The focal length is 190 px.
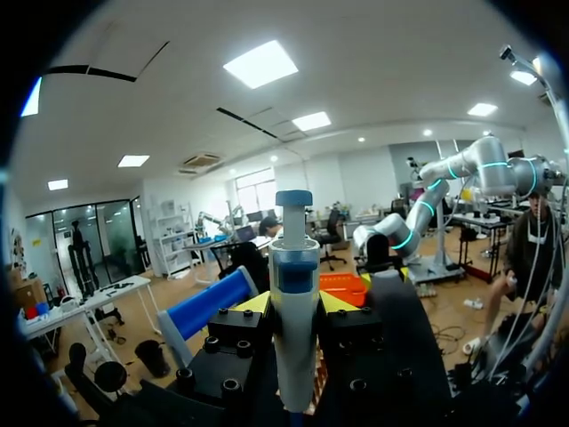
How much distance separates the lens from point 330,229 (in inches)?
131.24

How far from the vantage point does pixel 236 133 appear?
3.053 metres

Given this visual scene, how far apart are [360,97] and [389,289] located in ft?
9.023

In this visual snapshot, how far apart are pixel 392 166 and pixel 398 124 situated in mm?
1788

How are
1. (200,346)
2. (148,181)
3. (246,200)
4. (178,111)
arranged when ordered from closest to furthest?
(200,346) < (178,111) < (148,181) < (246,200)

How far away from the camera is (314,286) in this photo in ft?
0.250

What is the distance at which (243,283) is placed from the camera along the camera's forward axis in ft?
1.614

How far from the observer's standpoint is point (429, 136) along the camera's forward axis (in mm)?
3810

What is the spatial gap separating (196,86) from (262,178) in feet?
14.674

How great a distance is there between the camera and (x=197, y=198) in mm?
5218

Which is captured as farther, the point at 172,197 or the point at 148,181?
the point at 172,197

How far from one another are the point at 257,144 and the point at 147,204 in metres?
3.141

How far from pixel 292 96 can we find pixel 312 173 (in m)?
3.344

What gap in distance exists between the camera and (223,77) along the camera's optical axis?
1.460m

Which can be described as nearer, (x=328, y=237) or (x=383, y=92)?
(x=383, y=92)

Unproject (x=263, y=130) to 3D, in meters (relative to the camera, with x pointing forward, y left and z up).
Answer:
(3.157, 0.550, 1.700)

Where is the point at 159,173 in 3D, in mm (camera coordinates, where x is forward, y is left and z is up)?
(3836, 3430, 1249)

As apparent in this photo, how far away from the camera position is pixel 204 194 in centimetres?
547.7

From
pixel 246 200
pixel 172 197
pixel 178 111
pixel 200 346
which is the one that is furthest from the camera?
pixel 246 200

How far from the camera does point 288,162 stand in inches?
218.19

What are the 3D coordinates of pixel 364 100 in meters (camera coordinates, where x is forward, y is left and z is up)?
(2.360, -1.106, 1.924)

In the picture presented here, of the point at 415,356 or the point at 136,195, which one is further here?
the point at 136,195

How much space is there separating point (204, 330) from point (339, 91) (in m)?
3.455
